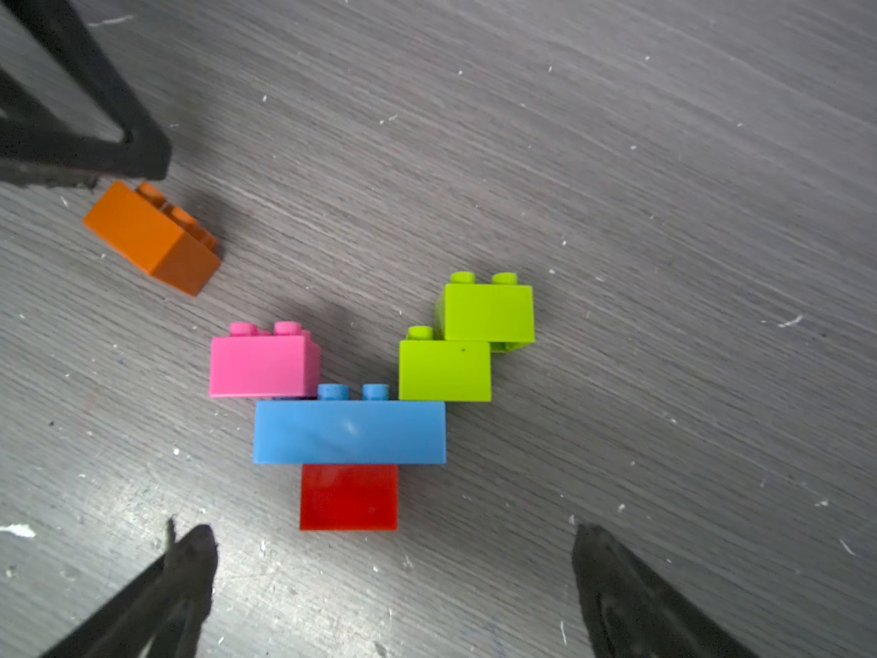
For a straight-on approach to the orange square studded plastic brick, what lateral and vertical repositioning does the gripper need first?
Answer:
left by 91 mm, then up by 57 mm
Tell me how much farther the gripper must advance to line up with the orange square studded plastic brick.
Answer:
64 mm
